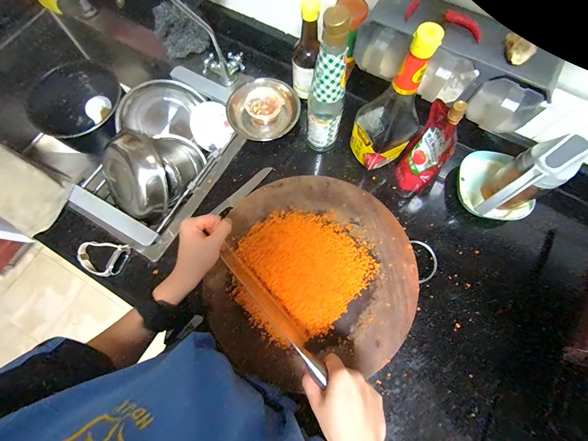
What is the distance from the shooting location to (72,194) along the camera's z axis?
541 mm

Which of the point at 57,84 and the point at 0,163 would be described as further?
the point at 57,84

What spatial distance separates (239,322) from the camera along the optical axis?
1.418 ft

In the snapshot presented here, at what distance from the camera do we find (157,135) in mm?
579

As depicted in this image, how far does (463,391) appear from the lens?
438 millimetres

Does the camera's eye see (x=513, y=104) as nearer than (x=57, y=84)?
Yes

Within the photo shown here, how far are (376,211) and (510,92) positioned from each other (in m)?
0.236

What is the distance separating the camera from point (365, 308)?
0.436 metres

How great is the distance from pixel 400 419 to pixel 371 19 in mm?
592

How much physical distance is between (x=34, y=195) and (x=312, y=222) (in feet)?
1.830

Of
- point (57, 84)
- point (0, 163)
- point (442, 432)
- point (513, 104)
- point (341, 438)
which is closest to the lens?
point (341, 438)

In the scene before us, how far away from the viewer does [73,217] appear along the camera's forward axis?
0.539m

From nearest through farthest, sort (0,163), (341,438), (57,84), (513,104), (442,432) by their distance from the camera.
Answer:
(341,438), (513,104), (442,432), (0,163), (57,84)

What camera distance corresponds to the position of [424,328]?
0.464 metres

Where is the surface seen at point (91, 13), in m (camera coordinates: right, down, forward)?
(-0.496, -0.507, 0.677)

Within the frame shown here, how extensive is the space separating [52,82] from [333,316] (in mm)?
940

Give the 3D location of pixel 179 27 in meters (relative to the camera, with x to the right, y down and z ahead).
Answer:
(-0.255, -0.429, 0.615)

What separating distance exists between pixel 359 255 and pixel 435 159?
19.7 centimetres

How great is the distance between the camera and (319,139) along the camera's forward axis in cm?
52.9

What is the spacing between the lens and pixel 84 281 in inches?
51.30

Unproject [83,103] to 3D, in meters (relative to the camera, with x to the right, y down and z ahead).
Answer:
(-0.610, -0.338, 0.800)

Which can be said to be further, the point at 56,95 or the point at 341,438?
the point at 56,95
